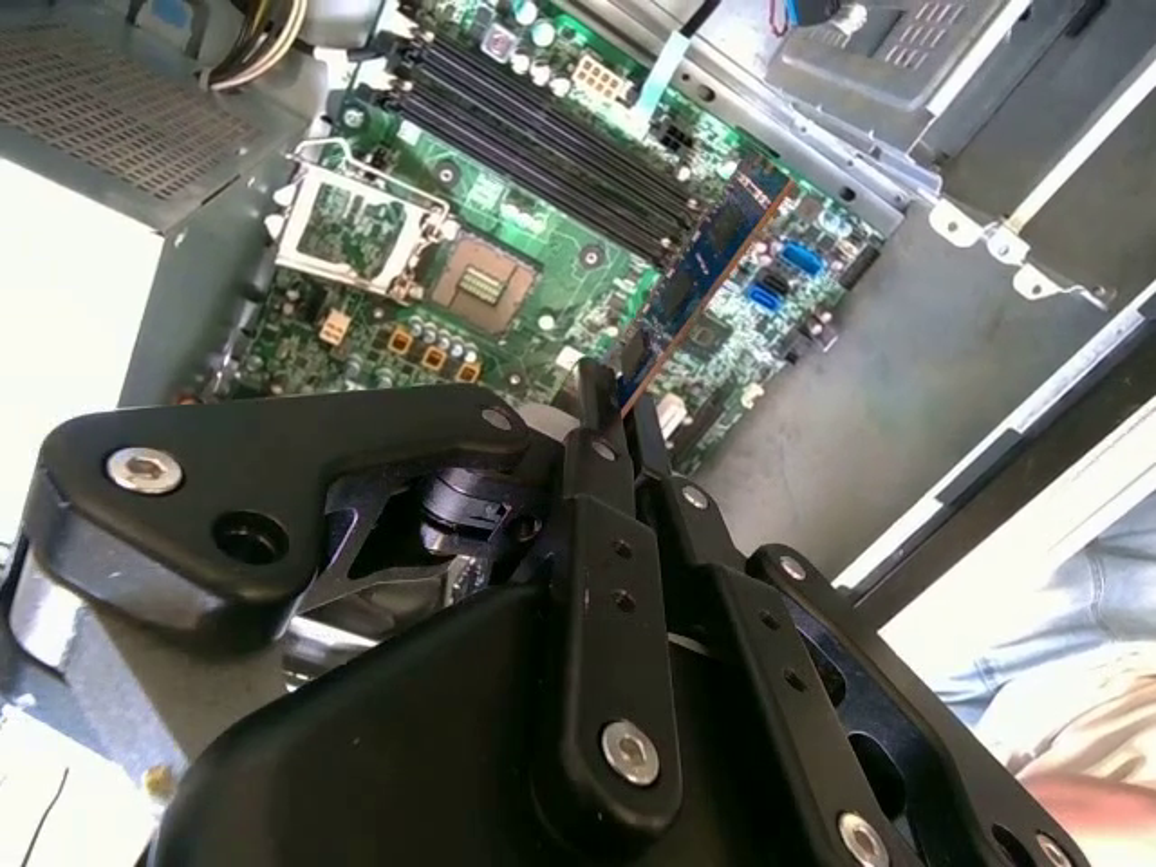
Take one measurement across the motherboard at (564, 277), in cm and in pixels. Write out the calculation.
True span ≈ 24.7 cm
Edges: (300, 170), (783, 366)
Apparent span = √((783 - 300)² + (366 - 170)²) = 521 px
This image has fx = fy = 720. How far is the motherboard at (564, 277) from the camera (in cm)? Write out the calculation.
Distance from the camera = focal length × true span / apparent span = 720 × 24.7 / 521 = 34.1 cm
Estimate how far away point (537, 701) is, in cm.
7.1
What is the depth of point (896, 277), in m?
0.328
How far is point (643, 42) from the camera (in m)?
0.296
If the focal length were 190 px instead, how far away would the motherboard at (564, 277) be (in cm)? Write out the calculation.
Distance from the camera = focal length × true span / apparent span = 190 × 24.7 / 521 = 9.0 cm
